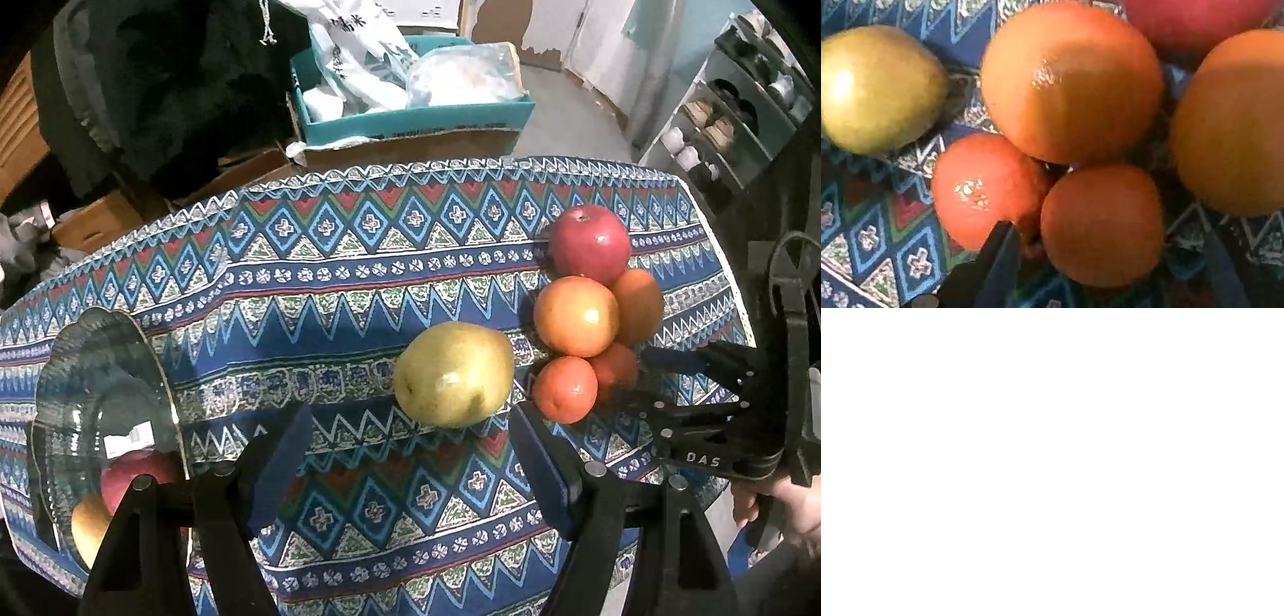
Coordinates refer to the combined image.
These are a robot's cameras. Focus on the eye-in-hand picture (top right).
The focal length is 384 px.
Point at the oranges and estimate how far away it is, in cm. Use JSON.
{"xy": [1072, 81], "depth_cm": 11.6}
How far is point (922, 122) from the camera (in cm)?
15.8
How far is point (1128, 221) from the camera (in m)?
0.118
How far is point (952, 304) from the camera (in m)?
0.075
